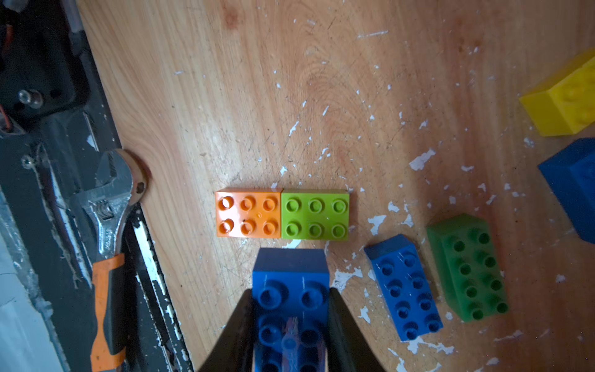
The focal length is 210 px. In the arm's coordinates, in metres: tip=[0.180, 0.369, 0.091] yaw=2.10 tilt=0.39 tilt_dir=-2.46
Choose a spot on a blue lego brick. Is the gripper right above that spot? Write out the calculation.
Blue lego brick: pixel (290, 276)
Spot straight below the gripper: (293, 301)
Gap right in the picture ≈ -0.001 m
Gap up in the picture ≈ 0.017 m
Picture right, in the arm's axes = (cos(yaw), sin(yaw)) = (cos(2.10), sin(2.10)) = (-0.505, 0.863)
Picture up, in the arm's axes = (-sin(yaw), cos(yaw)) = (-0.863, -0.505)
Move = gap right × picture right + gap up × picture up = -0.001 × (-0.505, 0.863) + 0.017 × (-0.863, -0.505) = (-0.014, -0.009) m
Goal = tip + move = (0.180, 0.369) + (-0.014, -0.009) = (0.166, 0.360) m
Length of the move = √((-0.014)² + (-0.009)²) = 0.017 m
Lined up (within 0.02 m)? 0.017 < 0.02, so yes
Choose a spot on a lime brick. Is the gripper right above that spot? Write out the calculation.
Lime brick: pixel (314, 214)
Spot straight below the gripper: (293, 301)
Gap right in the picture ≈ 0.011 m
Gap up in the picture ≈ 0.025 m
Picture right, in the arm's axes = (cos(yaw), sin(yaw)) = (cos(2.10), sin(2.10)) = (-0.505, 0.863)
Picture up, in the arm's axes = (-sin(yaw), cos(yaw)) = (-0.863, -0.505)
Move = gap right × picture right + gap up × picture up = 0.011 × (-0.505, 0.863) + 0.025 × (-0.863, -0.505) = (-0.027, -0.003) m
Goal = tip + move = (0.180, 0.369) + (-0.027, -0.003) = (0.153, 0.366) m
Length of the move = √((-0.027)² + (-0.003)²) = 0.027 m
Lined up (within 0.02 m)? 0.027 ≥ 0.02, so no
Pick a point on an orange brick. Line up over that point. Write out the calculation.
Orange brick: pixel (248, 213)
Spot straight below the gripper: (293, 301)
Gap right in the picture ≈ -0.036 m
Gap up in the picture ≈ 0.025 m
Picture right, in the arm's axes = (cos(yaw), sin(yaw)) = (cos(2.10), sin(2.10)) = (-0.505, 0.863)
Picture up, in the arm's axes = (-sin(yaw), cos(yaw)) = (-0.863, -0.505)
Move = gap right × picture right + gap up × picture up = -0.036 × (-0.505, 0.863) + 0.025 × (-0.863, -0.505) = (-0.003, -0.044) m
Goal = tip + move = (0.180, 0.369) + (-0.003, -0.044) = (0.177, 0.325) m
Length of the move = √((-0.003)² + (-0.044)²) = 0.044 m
Lined up before moving (within 0.02 m)? 0.044 ≥ 0.02, so no
